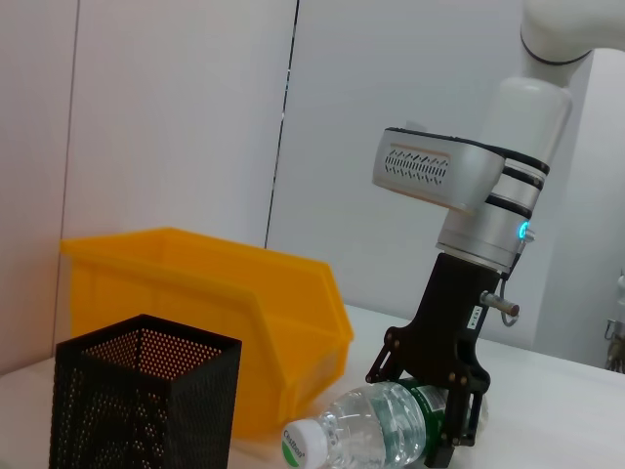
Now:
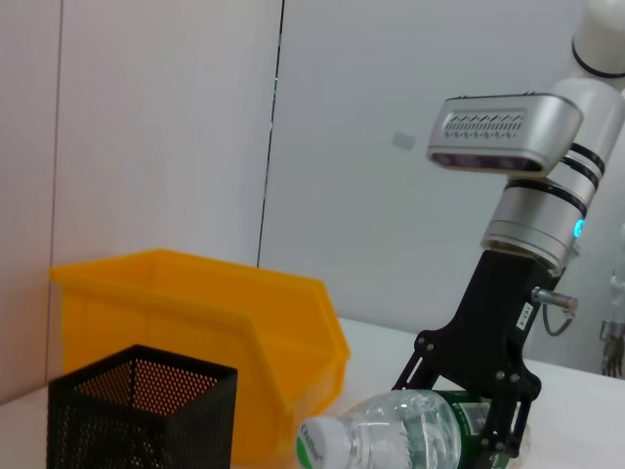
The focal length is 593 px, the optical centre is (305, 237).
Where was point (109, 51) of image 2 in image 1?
[125, 27]
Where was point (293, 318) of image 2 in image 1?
[298, 298]
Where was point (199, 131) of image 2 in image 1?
[211, 112]
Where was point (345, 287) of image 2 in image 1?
[350, 274]
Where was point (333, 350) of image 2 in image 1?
[336, 331]
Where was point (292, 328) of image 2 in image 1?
[296, 309]
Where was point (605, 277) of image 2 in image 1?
[613, 276]
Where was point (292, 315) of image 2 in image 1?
[297, 295]
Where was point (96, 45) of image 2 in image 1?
[112, 21]
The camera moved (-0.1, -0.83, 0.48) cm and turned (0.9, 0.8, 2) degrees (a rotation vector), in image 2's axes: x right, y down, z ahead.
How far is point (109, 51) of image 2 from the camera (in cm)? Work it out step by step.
Same point in image 1: (125, 27)
Lens distortion: small
Without the rotation = (125, 27) rotated by (-0.9, -0.8, -2) degrees = (110, 43)
Parallax in y = 43 - 51 = -8 px, too small to triangulate
Depth ≈ 56.0 cm
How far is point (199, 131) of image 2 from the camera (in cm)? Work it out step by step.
Same point in image 1: (211, 112)
Lens distortion: small
Without the rotation = (211, 112) rotated by (-0.9, -0.8, -2) degrees = (199, 125)
Parallax in y = 125 - 131 = -6 px, too small to triangulate
Depth ≈ 71.7 cm
